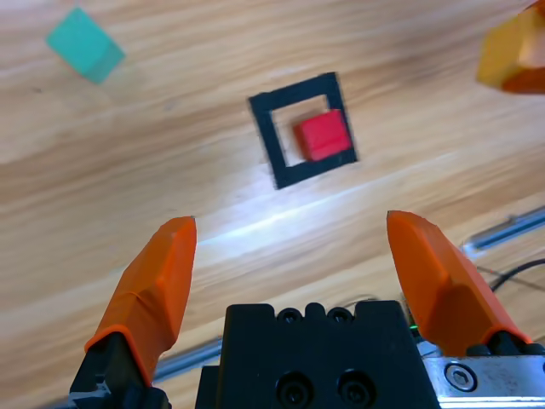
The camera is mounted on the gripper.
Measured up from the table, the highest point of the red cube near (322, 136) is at 0.040 m.
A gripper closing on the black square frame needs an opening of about 0.099 m.
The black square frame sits 0.354 m from the camera.
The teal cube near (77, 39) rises 0.041 m from the table.
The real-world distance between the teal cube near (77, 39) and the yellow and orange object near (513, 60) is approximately 0.339 m.
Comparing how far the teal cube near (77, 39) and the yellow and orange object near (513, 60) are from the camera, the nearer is the yellow and orange object.
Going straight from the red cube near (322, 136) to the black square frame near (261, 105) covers 0.075 m.
